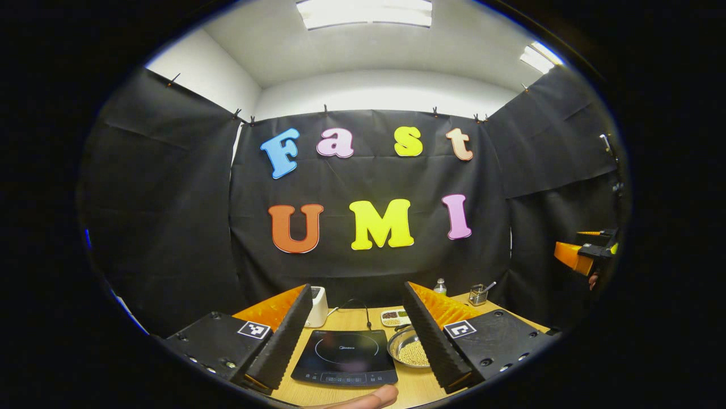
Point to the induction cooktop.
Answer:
(345,358)

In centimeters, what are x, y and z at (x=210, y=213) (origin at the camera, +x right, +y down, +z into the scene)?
(-79.4, 3.5, 70.6)

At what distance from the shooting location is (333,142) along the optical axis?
107.3cm

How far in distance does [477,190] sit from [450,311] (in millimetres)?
1219

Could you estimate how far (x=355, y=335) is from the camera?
0.506 meters

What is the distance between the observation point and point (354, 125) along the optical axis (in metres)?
1.109

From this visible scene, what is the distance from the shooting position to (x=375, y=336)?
0.491 m

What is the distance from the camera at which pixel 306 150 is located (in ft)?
3.438

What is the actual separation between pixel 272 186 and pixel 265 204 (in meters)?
0.127

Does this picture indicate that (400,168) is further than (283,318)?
Yes

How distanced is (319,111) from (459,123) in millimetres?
1097

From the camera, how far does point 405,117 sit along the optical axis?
1.131 metres

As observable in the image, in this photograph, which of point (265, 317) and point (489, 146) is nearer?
point (265, 317)

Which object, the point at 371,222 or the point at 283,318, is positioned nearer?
the point at 283,318

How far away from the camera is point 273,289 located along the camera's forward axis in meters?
0.856

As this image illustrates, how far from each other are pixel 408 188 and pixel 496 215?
669 mm

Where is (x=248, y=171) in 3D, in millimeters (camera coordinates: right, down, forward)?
(-707, -255, 953)

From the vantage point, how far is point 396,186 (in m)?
1.033
